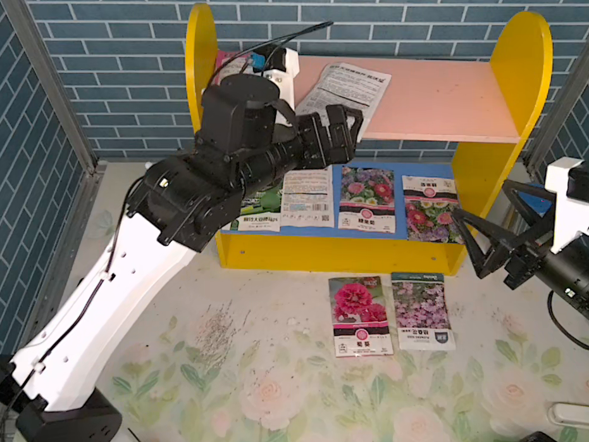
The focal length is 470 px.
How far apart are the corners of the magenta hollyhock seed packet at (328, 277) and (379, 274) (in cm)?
11.2
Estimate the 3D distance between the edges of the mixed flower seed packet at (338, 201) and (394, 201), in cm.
11.6
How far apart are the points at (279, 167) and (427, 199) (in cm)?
55.0
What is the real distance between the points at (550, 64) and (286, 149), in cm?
40.8
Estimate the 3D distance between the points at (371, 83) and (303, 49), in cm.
29.5
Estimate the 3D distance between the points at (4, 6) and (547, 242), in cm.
102.3
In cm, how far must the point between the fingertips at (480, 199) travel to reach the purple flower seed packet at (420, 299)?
45.3
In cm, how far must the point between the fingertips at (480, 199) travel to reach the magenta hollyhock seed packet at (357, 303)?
47.2
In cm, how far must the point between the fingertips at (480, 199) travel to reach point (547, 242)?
10.4
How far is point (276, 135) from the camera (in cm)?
51.6
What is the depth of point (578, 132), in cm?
108.6
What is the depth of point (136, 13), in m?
0.954
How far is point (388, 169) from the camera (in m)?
1.019
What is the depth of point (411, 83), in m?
0.781
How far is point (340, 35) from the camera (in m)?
0.990
